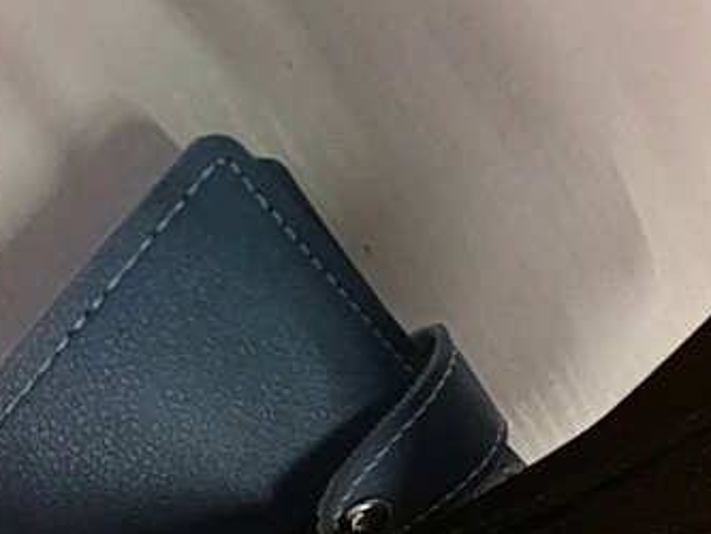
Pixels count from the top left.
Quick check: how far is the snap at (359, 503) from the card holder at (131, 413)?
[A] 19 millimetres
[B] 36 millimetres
B

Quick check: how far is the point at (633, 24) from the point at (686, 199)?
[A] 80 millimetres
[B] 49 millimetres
B

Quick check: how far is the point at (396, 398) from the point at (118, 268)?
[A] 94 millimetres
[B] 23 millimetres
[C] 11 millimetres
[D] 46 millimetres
D

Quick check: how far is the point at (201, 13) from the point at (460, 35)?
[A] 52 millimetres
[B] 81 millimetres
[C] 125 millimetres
A

